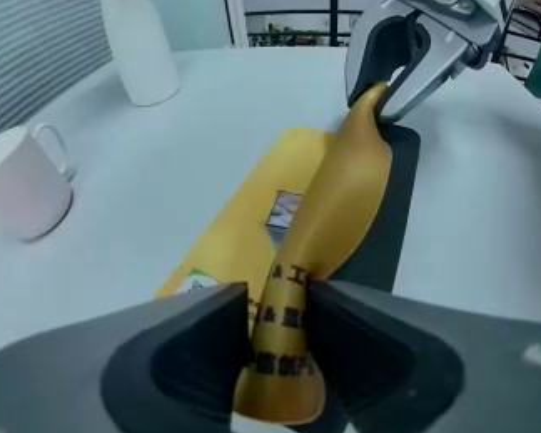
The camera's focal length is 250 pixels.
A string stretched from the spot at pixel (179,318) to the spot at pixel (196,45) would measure one hundred ninety-nine centimetres.
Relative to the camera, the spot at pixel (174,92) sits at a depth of thirty-seven centimetres.
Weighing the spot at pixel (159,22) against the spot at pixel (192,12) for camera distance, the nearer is the spot at pixel (159,22).
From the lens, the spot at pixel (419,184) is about twenty-one centimetres away.
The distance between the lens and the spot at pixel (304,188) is twenty-three centimetres.
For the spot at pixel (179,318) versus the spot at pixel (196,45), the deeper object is the spot at pixel (196,45).
